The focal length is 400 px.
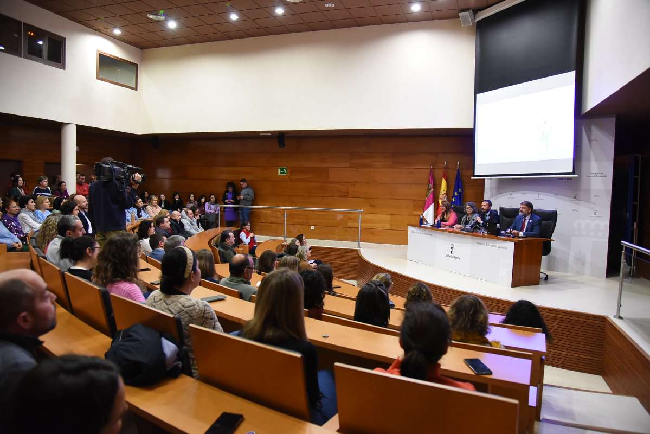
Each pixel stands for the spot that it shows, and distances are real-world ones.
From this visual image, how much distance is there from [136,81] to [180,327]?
9902mm

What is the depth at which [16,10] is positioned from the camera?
7352 millimetres

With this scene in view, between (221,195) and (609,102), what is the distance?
8.49m

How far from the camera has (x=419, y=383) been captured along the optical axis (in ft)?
4.10

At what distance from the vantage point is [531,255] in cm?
545

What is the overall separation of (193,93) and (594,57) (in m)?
8.03

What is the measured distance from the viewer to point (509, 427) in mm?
1171

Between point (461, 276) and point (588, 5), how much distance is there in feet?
14.7

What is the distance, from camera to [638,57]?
418 centimetres

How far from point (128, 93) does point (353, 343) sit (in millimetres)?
9776

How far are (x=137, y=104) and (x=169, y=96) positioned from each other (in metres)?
0.90

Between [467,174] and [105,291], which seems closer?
[105,291]

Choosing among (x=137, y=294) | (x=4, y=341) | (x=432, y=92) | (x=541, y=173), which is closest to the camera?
(x=4, y=341)

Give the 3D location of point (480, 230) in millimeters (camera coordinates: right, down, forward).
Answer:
(2376, 204, 6180)

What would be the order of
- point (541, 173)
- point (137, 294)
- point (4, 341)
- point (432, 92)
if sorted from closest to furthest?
point (4, 341) < point (137, 294) < point (541, 173) < point (432, 92)

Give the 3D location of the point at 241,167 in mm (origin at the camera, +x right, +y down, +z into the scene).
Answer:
(-2170, -1289, 10484)

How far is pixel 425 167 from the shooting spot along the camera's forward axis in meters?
9.07

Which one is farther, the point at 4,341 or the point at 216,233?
the point at 216,233

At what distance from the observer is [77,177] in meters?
9.34

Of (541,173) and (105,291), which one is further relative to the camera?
(541,173)

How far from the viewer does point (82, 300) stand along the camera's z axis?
8.01ft

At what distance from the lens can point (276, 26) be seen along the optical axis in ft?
28.0

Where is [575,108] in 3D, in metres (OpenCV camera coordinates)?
(3.77, -1.63, 6.07)
